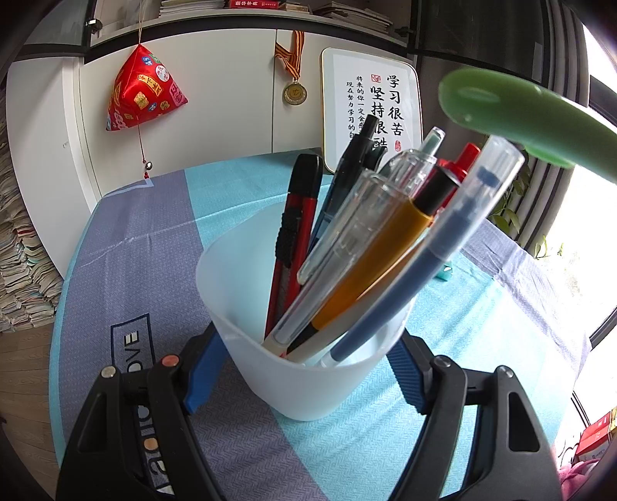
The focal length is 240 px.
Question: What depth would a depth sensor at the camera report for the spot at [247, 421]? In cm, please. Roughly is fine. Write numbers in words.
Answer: Ten centimetres.

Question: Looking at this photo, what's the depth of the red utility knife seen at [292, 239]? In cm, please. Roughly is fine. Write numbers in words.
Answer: Ten centimetres.

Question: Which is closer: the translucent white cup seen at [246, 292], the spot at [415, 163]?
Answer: The spot at [415, 163].

